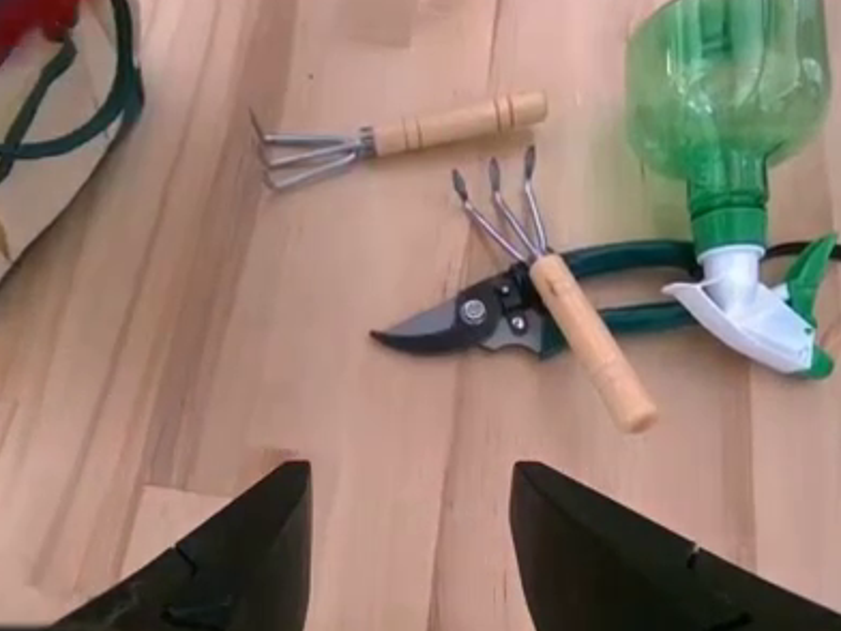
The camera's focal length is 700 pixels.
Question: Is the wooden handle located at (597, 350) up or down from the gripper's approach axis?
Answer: Down

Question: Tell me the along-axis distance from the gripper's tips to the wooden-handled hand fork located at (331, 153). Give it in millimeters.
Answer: 293 mm

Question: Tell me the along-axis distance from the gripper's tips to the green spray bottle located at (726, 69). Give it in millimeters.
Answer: 238 mm

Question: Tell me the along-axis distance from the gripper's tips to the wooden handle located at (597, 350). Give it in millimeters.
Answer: 175 mm

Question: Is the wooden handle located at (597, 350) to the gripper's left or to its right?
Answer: Right

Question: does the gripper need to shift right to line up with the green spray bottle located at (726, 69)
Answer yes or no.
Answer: Yes

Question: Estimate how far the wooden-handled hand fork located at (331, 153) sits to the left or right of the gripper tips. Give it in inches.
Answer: Left by 1 in

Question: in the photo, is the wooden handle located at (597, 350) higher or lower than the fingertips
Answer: Higher

